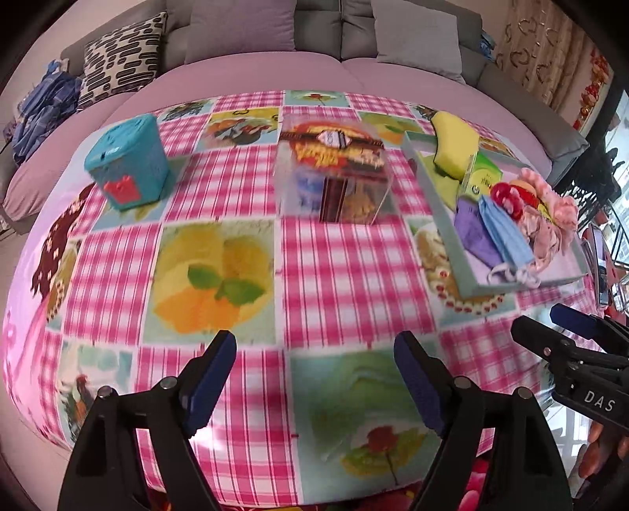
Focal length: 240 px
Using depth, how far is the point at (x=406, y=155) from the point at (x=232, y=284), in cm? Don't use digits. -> Twenty-seven centimetres.
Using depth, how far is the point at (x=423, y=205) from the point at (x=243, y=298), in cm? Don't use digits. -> Twenty-one centimetres.
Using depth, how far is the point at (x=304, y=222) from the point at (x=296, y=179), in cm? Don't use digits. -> Five centimetres.
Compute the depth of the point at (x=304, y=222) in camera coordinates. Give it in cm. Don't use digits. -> Twenty-two centimetres.
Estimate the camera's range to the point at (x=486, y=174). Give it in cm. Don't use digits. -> Twenty-one centimetres.
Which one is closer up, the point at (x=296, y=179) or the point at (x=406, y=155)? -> The point at (x=296, y=179).
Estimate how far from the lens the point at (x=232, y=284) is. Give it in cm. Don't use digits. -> Nineteen centimetres.
